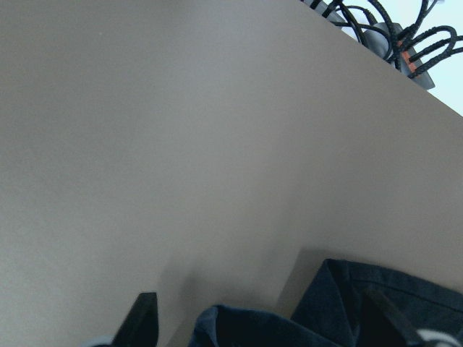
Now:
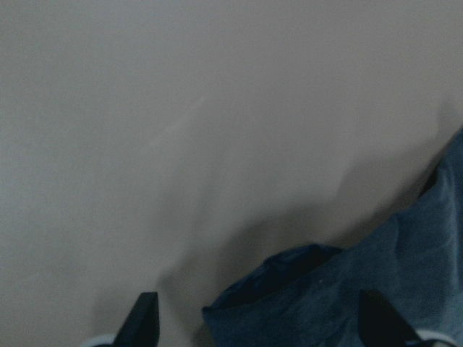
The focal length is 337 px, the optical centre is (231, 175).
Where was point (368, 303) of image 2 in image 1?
on the gripper
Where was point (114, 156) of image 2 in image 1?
out of view
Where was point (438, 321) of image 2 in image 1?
out of view
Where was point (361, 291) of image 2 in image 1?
on the gripper
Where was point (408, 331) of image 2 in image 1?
on the gripper
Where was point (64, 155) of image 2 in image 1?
out of view
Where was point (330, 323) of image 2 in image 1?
out of view
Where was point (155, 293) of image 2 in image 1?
on the gripper
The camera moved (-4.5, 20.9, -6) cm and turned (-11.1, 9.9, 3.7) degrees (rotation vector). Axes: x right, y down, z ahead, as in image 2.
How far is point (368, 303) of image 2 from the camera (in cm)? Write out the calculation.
Match in image 1: it moves with the camera, so can't triangulate
Depth ≈ 14.0 cm
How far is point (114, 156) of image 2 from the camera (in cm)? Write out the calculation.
Match in image 1: out of view, so can't triangulate
Depth ≈ 19.8 cm
